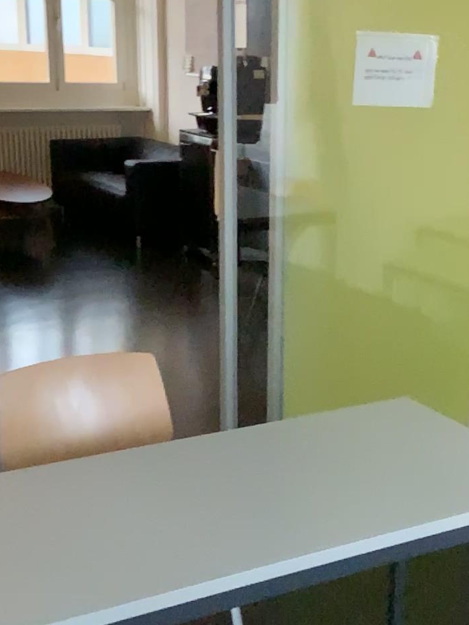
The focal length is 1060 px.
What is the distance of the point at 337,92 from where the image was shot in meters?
3.39

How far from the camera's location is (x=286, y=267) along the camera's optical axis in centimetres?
344

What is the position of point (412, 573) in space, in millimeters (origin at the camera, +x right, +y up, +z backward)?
(549, -805, -3247)

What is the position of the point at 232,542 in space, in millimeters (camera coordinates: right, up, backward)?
(-4, -406, -1871)

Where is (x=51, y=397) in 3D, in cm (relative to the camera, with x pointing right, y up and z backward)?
(-43, -20, -256)

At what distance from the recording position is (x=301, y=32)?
326 cm

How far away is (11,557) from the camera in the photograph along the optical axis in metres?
1.82

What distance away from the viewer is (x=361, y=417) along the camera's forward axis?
2481 mm

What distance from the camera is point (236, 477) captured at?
7.03 feet

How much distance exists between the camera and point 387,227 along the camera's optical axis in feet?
11.7

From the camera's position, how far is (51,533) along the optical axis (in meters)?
1.91

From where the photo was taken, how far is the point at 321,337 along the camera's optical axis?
11.7ft
